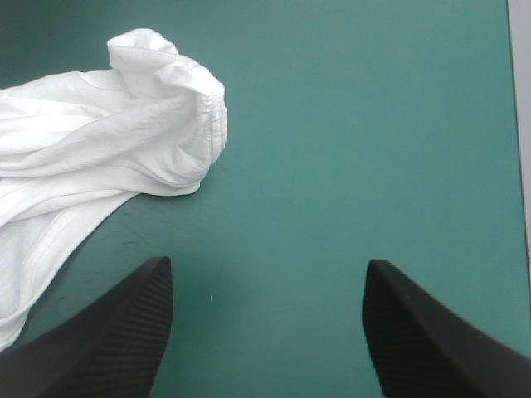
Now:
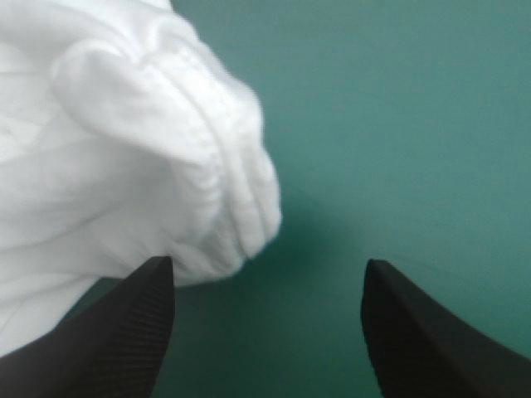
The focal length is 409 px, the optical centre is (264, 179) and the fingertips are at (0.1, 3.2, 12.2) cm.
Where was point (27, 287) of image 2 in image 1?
[93, 196]
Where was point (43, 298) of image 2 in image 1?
[99, 204]
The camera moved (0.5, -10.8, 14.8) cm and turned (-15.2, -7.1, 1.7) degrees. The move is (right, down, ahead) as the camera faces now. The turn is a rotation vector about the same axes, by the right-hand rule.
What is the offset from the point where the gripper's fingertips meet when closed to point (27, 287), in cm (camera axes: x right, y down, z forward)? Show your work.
In image 1: (93, 196)
Lens distortion: small
Corrected for the turn = (93, 196) rotated by (15.2, 7.1, -1.7) degrees = (146, 92)
Shift in y = 92 − 287 = -195 px
Pixels from centre = 92 − 179 = -87 px
Depth = (focal length × move down − pixels from centre × move ahead) ÷ shift = (409 × (-10.8) − (-87) × 14.8) ÷ (-195) = (-4417.2 − (-1287.6)) ÷ (-195) = -3129.6 ÷ (-195) = 16.0 cm
Right of the camera = (x − centre x) × depth ÷ focal length = (27 − 264) × 16.0 ÷ 409 = -9.3 cm
Down from the camera = (y − centre y) × depth ÷ focal length = (287 − 179) × 16.0 ÷ 409 = 4.2 cm
From the fingertips = (right, down, depth) − fingertips = (-9.3, 4.2, 16.0) − (0.1, 3.2, 12.2) = (-9.4, 1.0, 3.8) cm
Would the fingertips close on that exact spot? no
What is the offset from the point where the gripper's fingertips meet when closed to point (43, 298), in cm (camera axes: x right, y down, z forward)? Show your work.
In image 1: (99, 204)
Lens distortion: small
Corrected for the turn = (99, 204) rotated by (15.2, 7.1, -1.7) degrees = (153, 99)
Shift in y = 99 − 298 = -199 px
Pixels from centre = 99 − 179 = -80 px
Depth = (focal length × move down − pixels from centre × move ahead) ÷ shift = (409 × (-10.8) − (-80) × 14.8) ÷ (-199) = (-4417.2 − (-1184)) ÷ (-199) = -3233.2 ÷ (-199) = 16.2 cm
Right of the camera = (x − centre x) × depth ÷ focal length = (43 − 264) × 16.2 ÷ 409 = -8.8 cm
Down from the camera = (y − centre y) × depth ÷ focal length = (298 − 179) × 16.2 ÷ 409 = 4.7 cm
From the fingertips = (right, down, depth) − fingertips = (-8.8, 4.7, 16.2) − (0.1, 3.2, 12.2) = (-8.9, 1.5, 4.0) cm
Would the fingertips close on that exact spot? no
